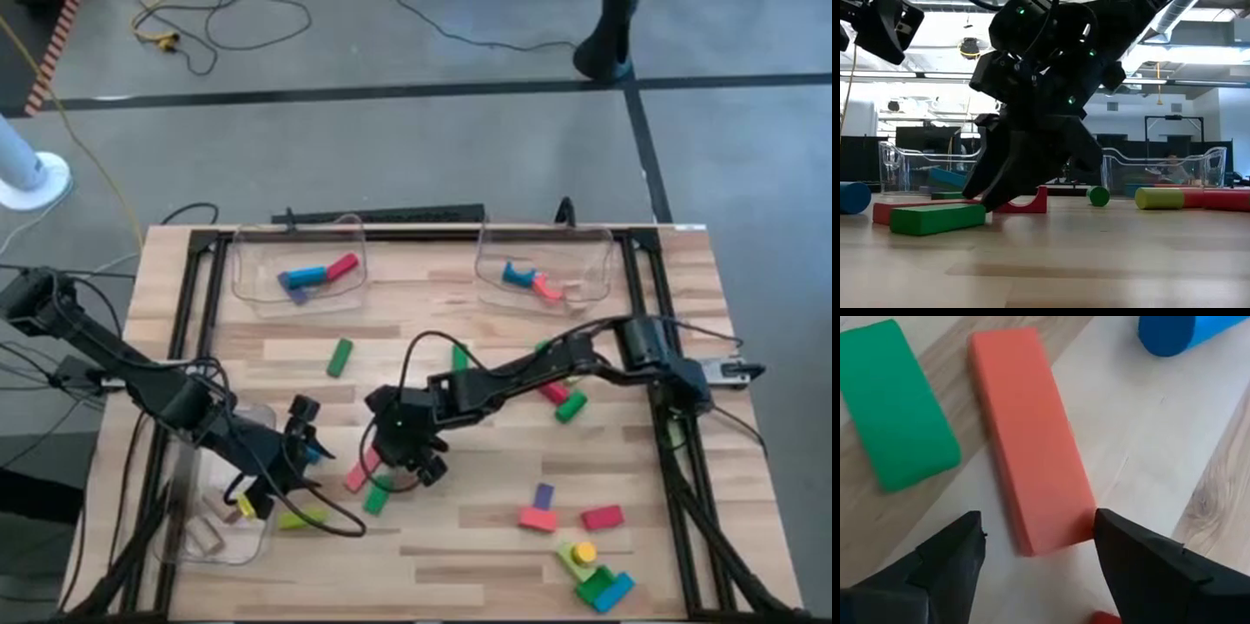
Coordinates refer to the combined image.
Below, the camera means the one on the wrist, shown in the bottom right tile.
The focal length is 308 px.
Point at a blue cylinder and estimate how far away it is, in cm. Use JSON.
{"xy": [1202, 323], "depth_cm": 13.3}
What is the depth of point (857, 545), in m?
0.11
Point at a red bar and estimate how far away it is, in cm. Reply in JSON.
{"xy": [1030, 442], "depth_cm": 11.3}
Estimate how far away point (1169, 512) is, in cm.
13.3
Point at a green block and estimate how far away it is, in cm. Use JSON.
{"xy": [889, 404], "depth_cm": 10.8}
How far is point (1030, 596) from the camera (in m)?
0.11
